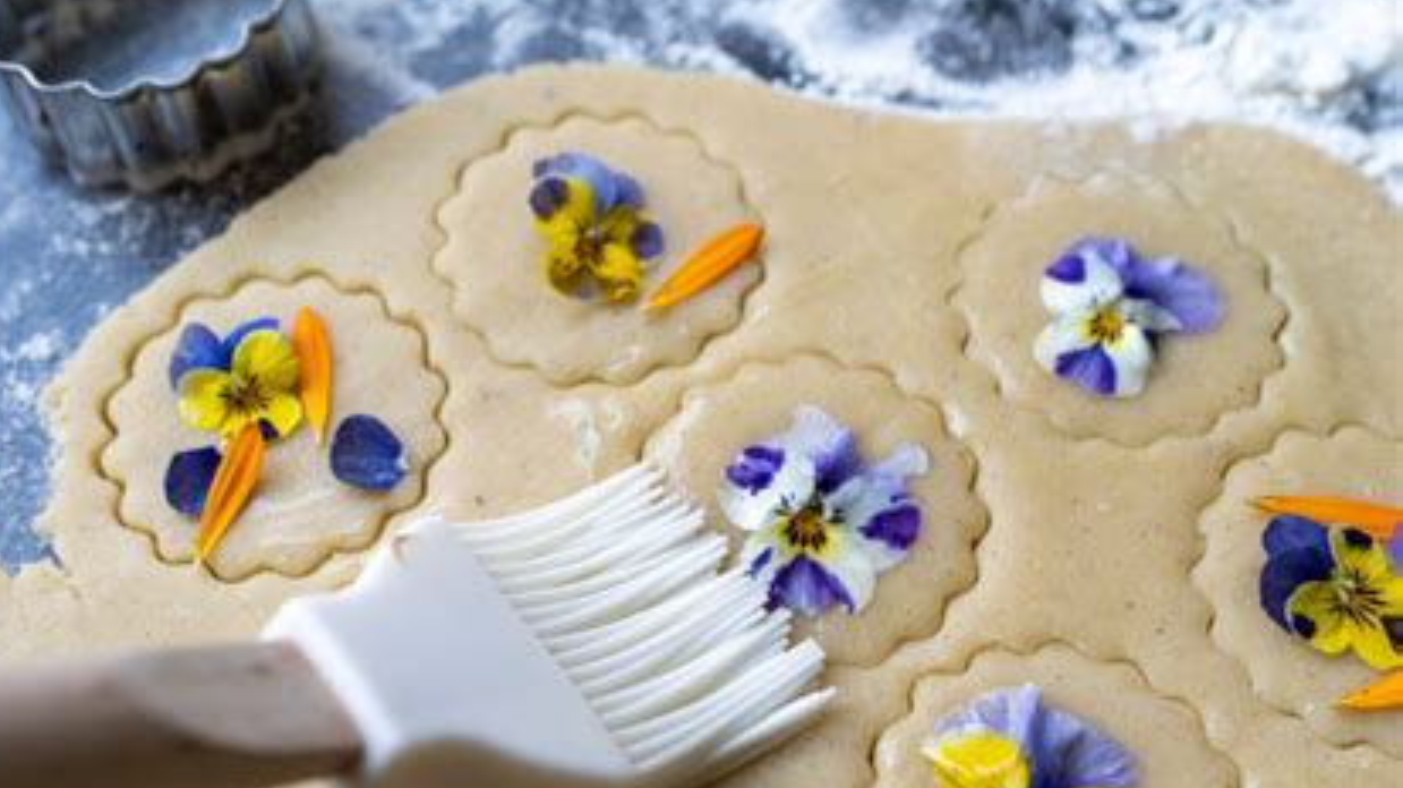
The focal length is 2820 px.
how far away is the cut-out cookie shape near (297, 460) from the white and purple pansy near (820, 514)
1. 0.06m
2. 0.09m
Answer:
2
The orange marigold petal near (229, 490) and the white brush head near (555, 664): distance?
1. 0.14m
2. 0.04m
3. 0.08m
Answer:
3
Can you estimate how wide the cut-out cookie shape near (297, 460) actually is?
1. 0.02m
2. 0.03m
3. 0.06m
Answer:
3
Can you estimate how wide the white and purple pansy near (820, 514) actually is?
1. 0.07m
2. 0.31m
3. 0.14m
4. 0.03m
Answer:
4
